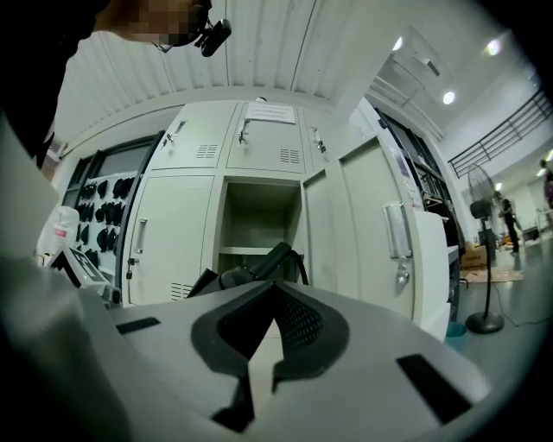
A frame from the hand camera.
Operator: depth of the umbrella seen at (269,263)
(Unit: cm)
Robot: 21.3
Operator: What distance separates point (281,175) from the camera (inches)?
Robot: 15.6
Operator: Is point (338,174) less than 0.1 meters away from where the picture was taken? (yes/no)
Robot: No
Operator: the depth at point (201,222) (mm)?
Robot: 324
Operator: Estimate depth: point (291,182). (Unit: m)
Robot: 0.407
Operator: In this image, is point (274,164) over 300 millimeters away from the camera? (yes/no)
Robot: Yes
